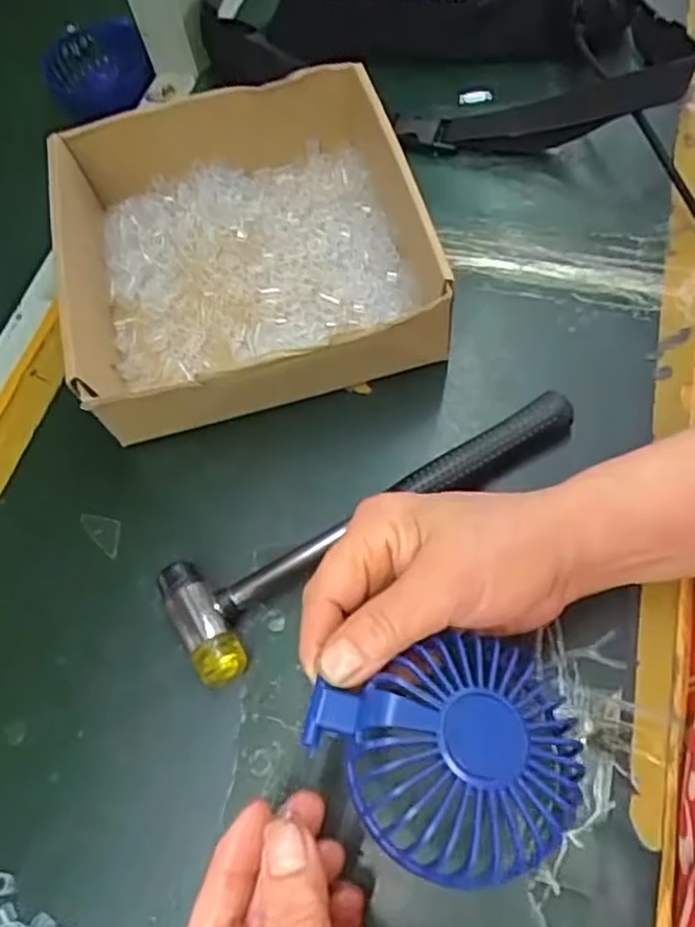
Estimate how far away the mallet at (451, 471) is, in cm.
36.1
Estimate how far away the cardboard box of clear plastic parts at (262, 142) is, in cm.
42.6
